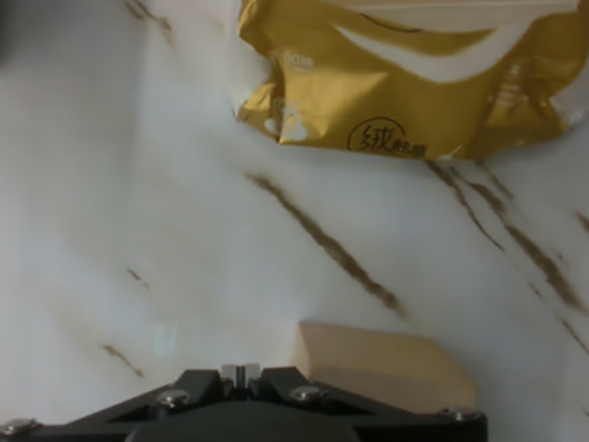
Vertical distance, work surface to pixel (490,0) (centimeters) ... 7
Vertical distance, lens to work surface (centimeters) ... 30
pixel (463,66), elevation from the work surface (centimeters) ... 6
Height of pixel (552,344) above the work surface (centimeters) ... 0
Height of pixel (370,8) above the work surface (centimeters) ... 6
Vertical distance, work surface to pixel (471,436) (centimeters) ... 18
